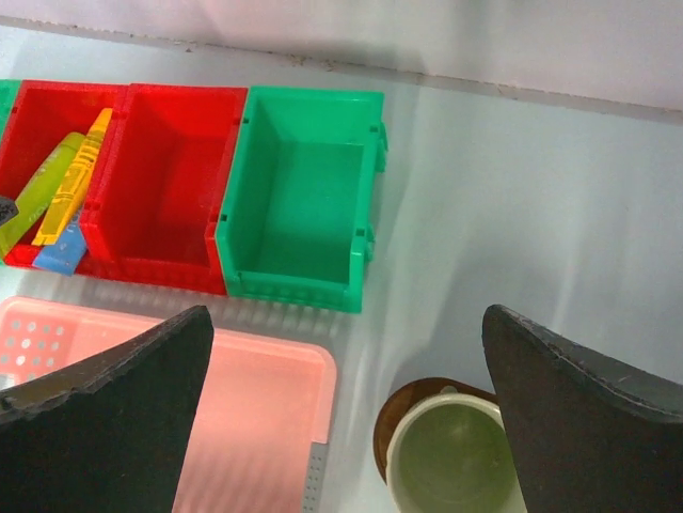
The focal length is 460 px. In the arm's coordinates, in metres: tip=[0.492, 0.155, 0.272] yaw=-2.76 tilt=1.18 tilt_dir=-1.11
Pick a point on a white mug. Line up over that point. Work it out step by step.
White mug: pixel (450, 467)
Going straight down, the gripper lands at: (403, 363)
Gap right in the picture: about 0.034 m
Gap up in the picture: about -0.079 m
Picture right, in the arm's axes = (cos(yaw), sin(yaw)) = (cos(-2.76), sin(-2.76)) = (-0.928, -0.372)
Picture up, in the arm's axes = (-sin(yaw), cos(yaw)) = (0.372, -0.928)
Move = gap right * picture right + gap up * picture up = 0.034 * (-0.928, -0.372) + (-0.079) * (0.372, -0.928) = (-0.061, 0.061) m
New position = tip + move = (0.492, 0.155) + (-0.061, 0.061) = (0.431, 0.216) m
Length of the move = sqrt((-0.061)^2 + 0.061^2) = 0.086 m
Already lined up (within 0.02 m)? 0.086 >= 0.02, so no
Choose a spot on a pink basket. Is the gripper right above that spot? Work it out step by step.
Pink basket: pixel (256, 451)
Going straight down, the gripper lands at: (403, 363)
Gap right in the picture: about -0.130 m
Gap up in the picture: about -0.073 m
Picture right, in the arm's axes = (cos(yaw), sin(yaw)) = (cos(-2.76), sin(-2.76)) = (-0.928, -0.372)
Picture up, in the arm's axes = (-sin(yaw), cos(yaw)) = (0.372, -0.928)
Move = gap right * picture right + gap up * picture up = -0.130 * (-0.928, -0.372) + (-0.073) * (0.372, -0.928) = (0.093, 0.116) m
New position = tip + move = (0.492, 0.155) + (0.093, 0.116) = (0.585, 0.271) m
Length of the move = sqrt(0.093^2 + 0.116^2) = 0.149 m
Lined up (within 0.02 m)? 0.149 >= 0.02, so no
